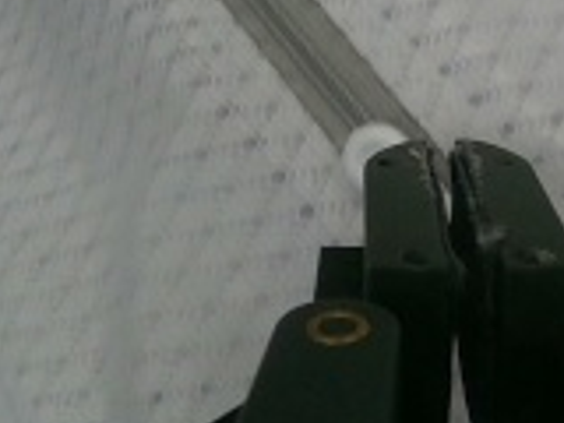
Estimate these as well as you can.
The point at column 541, row 107 vs the point at column 163, row 125, which is nearer the lens?
The point at column 541, row 107
Give me the range from the camera to the point at column 495, row 315. Use inches.
Approximately 2.9 in
What's the z-distance of the point at column 100, row 167 from the camera? Use inches.
Approximately 5.3 in
Distance of the point at column 5, row 54 from the lens? Use inches.
Approximately 6.6 in
